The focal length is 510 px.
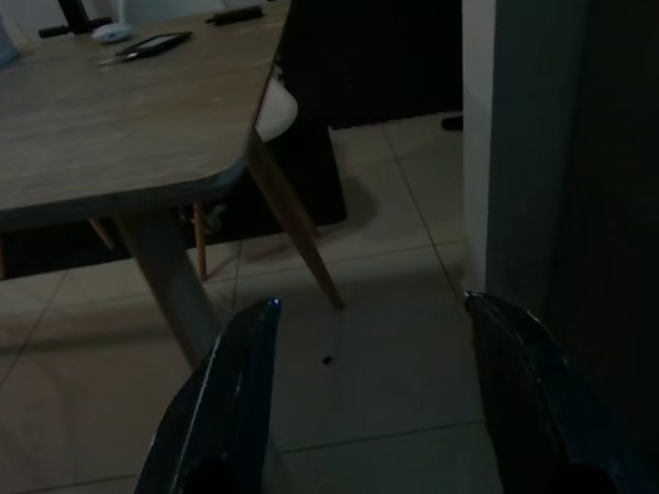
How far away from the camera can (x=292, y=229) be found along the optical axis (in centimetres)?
102.5

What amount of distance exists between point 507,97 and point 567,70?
0.087 meters

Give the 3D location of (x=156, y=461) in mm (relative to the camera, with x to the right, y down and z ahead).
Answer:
(-23, 28, 69)

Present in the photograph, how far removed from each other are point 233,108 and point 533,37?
48.7cm

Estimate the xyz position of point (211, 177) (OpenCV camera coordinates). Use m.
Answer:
(-0.075, -0.044, 0.320)

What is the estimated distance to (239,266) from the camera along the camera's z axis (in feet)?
4.681

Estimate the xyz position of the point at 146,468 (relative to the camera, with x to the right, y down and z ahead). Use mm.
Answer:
(-24, 29, 68)

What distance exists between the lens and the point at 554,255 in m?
0.896

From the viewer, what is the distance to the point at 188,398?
7.7 cm

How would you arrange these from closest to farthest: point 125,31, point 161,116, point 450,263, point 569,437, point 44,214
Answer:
point 569,437 → point 44,214 → point 161,116 → point 125,31 → point 450,263

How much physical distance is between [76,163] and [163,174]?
0.082m

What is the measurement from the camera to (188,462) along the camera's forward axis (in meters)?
0.067

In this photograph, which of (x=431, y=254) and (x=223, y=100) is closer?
(x=223, y=100)

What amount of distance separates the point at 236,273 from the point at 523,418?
4.448ft

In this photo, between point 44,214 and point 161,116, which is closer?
point 44,214

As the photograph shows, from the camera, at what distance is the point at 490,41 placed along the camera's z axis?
703mm

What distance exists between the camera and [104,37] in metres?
0.753

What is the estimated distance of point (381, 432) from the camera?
957 millimetres

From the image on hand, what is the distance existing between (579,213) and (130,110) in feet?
2.190

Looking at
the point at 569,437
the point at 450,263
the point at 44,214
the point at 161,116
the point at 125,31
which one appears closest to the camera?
the point at 569,437

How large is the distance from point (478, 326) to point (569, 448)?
0.039 meters

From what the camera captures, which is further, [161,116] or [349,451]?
[349,451]

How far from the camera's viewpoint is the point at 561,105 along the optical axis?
2.475ft
